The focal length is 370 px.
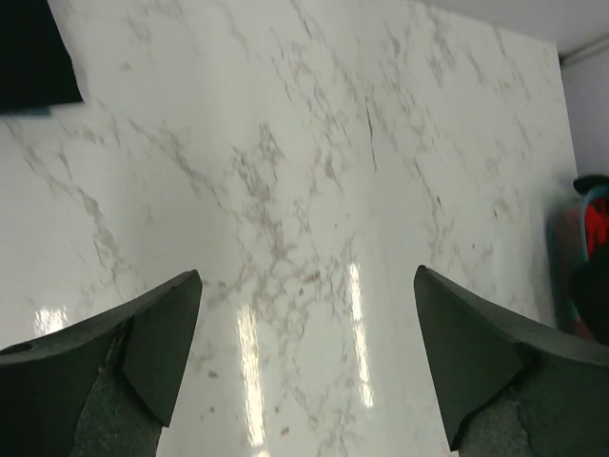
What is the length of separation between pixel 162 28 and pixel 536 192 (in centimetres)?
64.8

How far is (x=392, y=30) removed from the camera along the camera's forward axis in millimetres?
545

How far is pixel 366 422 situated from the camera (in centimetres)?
45.0

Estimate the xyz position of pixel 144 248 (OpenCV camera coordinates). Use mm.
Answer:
(-159, 18, 356)

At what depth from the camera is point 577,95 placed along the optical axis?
2.600ft

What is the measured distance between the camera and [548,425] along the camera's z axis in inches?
2.61

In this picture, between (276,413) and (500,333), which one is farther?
(276,413)

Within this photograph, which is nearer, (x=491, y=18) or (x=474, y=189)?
(x=474, y=189)

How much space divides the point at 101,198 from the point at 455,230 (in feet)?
1.528

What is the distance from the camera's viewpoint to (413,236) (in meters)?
0.518

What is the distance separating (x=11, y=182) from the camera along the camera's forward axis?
313 millimetres

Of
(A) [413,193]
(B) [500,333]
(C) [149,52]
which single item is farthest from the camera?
(A) [413,193]

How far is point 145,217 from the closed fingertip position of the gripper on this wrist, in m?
0.264

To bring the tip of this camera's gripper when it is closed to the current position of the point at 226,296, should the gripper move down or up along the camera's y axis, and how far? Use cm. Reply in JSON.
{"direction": "down", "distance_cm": 5.0}

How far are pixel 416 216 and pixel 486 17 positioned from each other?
40.5cm

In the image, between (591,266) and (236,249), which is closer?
(236,249)

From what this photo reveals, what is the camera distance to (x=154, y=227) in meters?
0.362

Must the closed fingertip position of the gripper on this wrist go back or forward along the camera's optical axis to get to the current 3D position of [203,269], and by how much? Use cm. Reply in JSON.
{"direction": "forward", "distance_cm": 23.0}

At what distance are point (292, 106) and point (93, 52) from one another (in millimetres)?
211

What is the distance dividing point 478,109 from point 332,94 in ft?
0.943

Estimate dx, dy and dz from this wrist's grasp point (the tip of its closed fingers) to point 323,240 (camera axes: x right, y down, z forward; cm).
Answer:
(1.8, -0.6, 30.0)

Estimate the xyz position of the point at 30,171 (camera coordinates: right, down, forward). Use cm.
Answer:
(-24.2, -5.1, 32.0)

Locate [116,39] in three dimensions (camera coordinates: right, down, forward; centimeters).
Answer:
(-19.1, -18.9, 36.5)

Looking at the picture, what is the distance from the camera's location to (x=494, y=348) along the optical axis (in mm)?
84

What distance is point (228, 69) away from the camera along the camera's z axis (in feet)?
1.370

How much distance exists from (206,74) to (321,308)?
29.2 centimetres

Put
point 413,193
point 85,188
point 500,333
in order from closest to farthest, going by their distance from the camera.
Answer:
point 500,333 → point 85,188 → point 413,193
